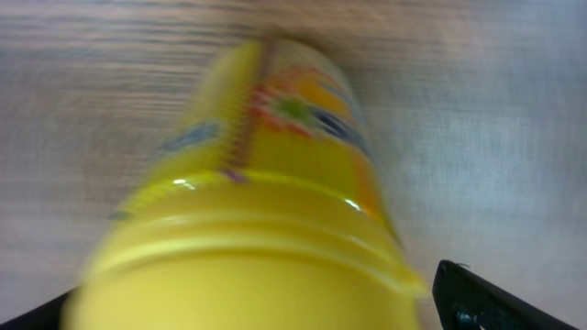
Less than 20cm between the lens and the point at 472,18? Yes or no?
yes

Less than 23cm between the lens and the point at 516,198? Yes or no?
yes

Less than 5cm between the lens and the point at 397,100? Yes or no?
no

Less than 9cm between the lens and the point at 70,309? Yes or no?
yes

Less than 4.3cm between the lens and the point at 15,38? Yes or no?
no

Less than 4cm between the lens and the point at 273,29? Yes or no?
no

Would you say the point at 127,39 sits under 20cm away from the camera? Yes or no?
yes

